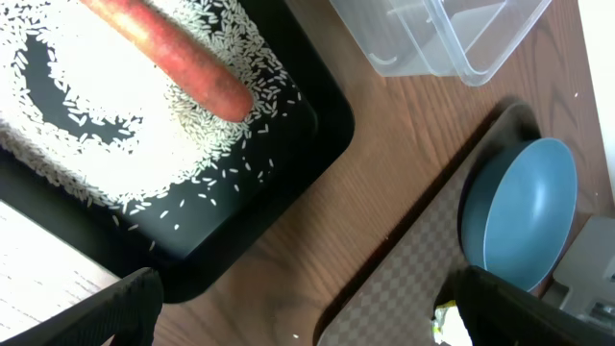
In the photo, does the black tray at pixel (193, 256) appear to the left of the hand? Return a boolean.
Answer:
true
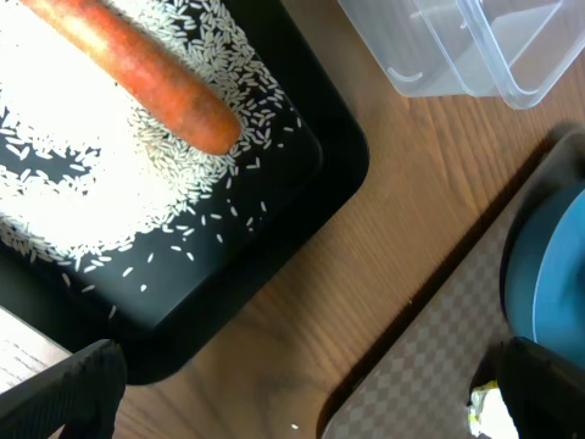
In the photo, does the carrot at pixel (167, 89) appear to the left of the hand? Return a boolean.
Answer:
true
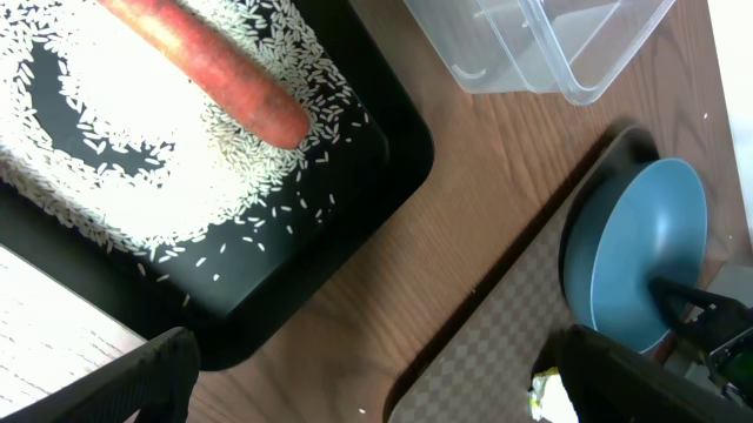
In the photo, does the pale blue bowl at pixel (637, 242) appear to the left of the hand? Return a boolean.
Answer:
false
